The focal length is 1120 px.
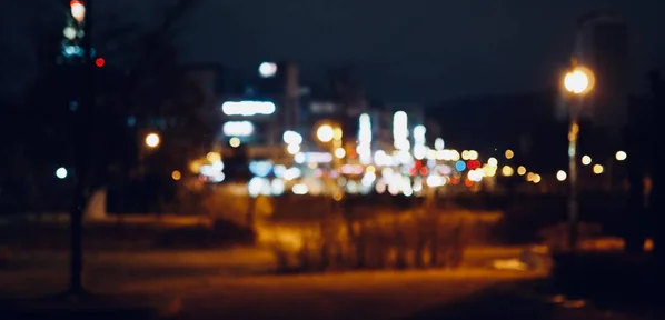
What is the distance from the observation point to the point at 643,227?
26.1 meters

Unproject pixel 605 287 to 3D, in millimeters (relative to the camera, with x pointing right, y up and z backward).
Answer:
(4849, -2262, -19907)

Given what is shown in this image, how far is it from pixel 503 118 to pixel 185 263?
43.0ft

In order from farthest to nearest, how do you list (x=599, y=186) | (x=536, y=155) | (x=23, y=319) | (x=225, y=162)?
(x=225, y=162) > (x=599, y=186) > (x=536, y=155) > (x=23, y=319)

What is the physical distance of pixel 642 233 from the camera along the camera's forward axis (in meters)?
26.3

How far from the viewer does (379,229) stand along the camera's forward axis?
94.5 feet

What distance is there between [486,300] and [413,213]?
10610mm

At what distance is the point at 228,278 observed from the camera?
27001mm

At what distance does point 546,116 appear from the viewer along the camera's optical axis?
174 feet

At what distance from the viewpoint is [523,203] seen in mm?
45938

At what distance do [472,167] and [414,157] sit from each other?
89.4ft

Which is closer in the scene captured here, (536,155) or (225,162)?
(536,155)

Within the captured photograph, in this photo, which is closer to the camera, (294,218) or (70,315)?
(70,315)

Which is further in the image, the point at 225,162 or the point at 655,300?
the point at 225,162

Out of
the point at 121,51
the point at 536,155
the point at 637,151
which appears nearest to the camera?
the point at 121,51

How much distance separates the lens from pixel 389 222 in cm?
2992

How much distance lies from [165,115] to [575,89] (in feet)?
66.5

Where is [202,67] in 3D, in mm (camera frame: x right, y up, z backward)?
(-6596, 4728, -57060)

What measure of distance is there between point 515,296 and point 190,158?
3519cm

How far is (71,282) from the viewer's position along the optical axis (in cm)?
1936

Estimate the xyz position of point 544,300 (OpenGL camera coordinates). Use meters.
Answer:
(3.76, -2.50, -19.91)

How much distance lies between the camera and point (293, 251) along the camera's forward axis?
93.8 ft

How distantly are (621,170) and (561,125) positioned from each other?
447 centimetres
